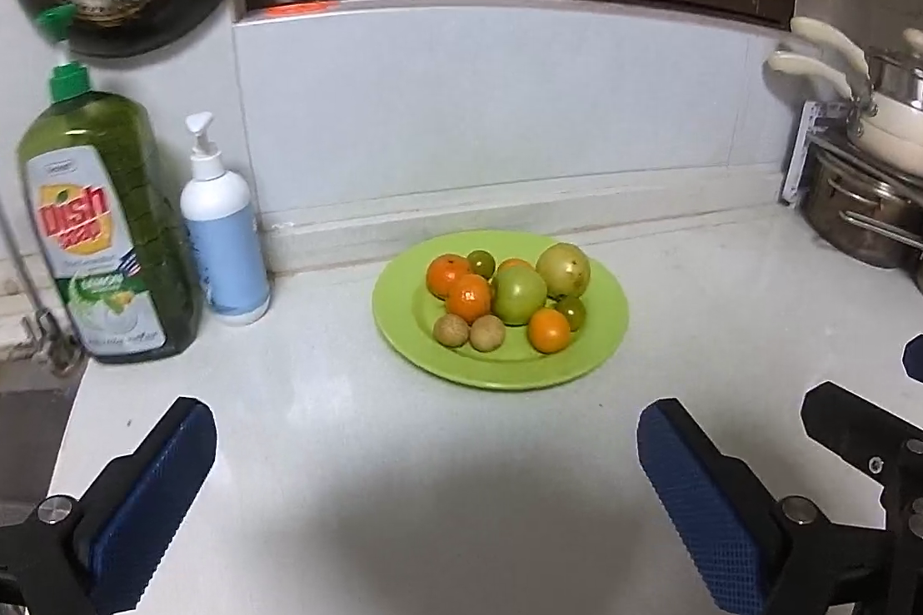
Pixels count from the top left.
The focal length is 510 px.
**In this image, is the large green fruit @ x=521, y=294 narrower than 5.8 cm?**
Yes

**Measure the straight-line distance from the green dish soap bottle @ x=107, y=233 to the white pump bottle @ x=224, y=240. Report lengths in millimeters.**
Approximately 97 mm

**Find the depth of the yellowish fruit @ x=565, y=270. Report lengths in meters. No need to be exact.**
Approximately 0.43 m

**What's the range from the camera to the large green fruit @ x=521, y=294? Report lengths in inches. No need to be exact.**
Approximately 16 in

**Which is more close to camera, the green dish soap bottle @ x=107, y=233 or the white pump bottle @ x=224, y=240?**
The green dish soap bottle

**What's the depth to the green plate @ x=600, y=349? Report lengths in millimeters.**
Approximately 379 mm

